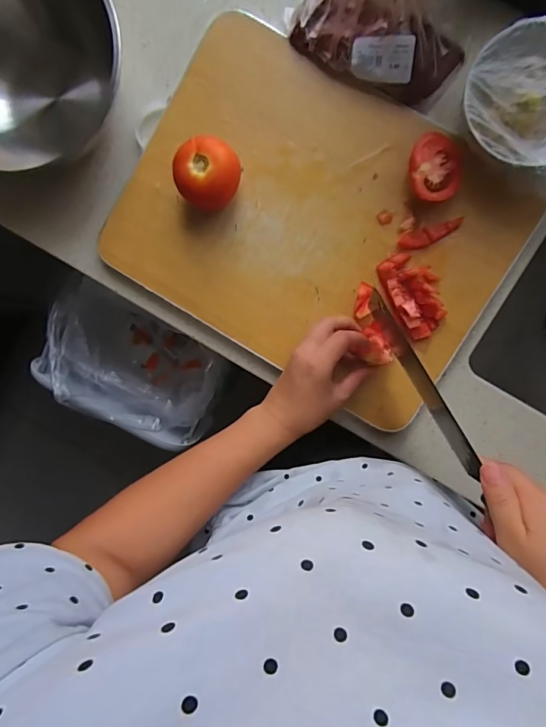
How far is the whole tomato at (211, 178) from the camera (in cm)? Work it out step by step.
Opposite edges: (207, 135), (208, 212)
Physical size ≈ 7.8 cm
Apparent size = √((208 - 207)² + (212 - 135)²) = 77 px
Focal length ≈ 420 px
Depth = focal length × physical size / apparent size = 420 × 7.8 / 77 = 42.5 cm
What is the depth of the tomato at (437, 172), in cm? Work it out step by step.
Opposite edges: (434, 132), (434, 203)
Physical size ≈ 7.2 cm
Apparent size = 203 - 132 = 71 px
Depth = focal length × physical size / apparent size = 420 × 7.2 / 71 = 42.6 cm
